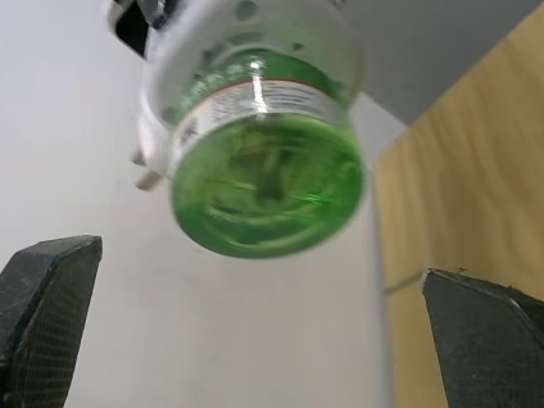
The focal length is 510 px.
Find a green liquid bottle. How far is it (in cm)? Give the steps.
Pixel: (245, 119)
Edges: (173, 153), (358, 153)
Apparent size = 358 - 173 = 185 px
Real size ≈ 4.1 cm
Depth = focal length × real size / apparent size = 510 × 4.1 / 185 = 11.3 cm
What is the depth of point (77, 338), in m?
0.089
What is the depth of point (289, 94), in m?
0.110
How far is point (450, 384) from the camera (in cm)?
9.1
